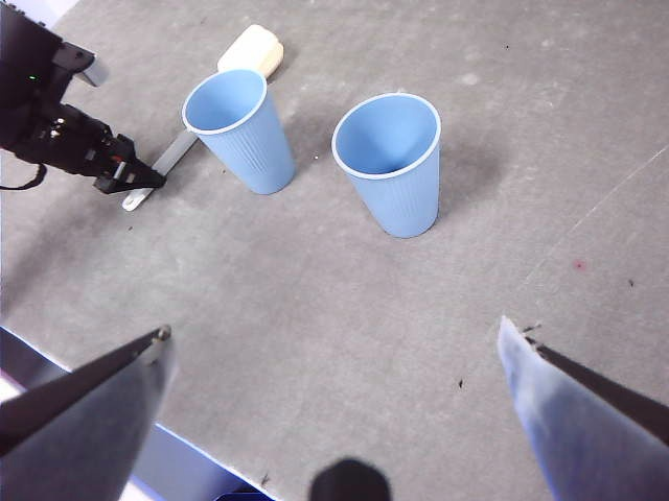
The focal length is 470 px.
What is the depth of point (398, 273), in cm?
41.1
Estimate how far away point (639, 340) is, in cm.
33.1
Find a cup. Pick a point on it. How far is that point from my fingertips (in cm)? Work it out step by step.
Where the fingertips would meet: at (342, 339), depth ≈ 13.4 cm
Cup: at (228, 110), depth ≈ 46.4 cm
Forward = object depth − fingertip depth = 46.4 − 13.4 = 33.0 cm
Right of the fingertips ≈ -11.2 cm
Down from the fingertips ≈ -16.2 cm
Total distance = √(forward² + right² + down²) = √(33.0² + (-11.2)² + (-16.2)²) = 38.4 cm
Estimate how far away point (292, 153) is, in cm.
52.1
